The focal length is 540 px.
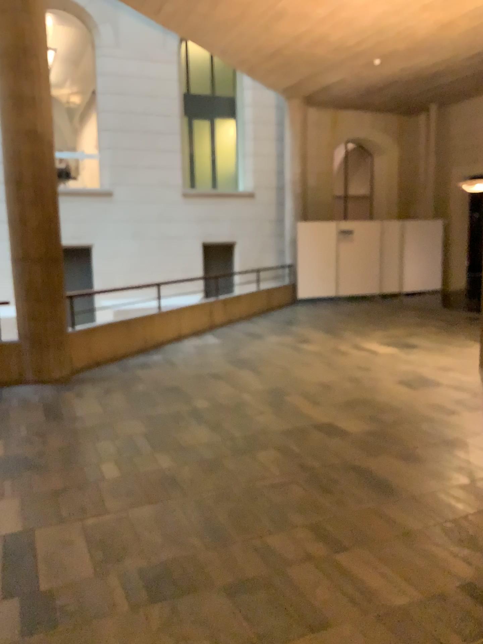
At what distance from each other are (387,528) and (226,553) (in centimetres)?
87

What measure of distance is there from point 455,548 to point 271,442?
5.51 ft

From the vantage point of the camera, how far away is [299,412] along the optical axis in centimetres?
477

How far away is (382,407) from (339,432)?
72 cm

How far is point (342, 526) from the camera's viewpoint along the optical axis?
293 centimetres

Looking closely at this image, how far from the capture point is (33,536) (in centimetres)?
291

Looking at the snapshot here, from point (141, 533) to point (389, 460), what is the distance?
1.78 m

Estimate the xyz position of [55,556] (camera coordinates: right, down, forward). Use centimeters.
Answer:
(-93, 118, 272)

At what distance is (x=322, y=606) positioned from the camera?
2297 millimetres

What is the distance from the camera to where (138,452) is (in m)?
4.00

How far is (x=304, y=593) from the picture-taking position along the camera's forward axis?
93.7 inches

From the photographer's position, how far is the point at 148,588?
2.44 meters

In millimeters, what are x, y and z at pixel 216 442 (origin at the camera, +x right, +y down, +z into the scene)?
(-200, 937, 4156)

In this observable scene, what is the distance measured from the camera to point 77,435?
14.3 feet

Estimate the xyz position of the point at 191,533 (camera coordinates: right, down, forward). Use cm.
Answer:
(-27, 114, 290)

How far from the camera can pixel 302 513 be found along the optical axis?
121 inches
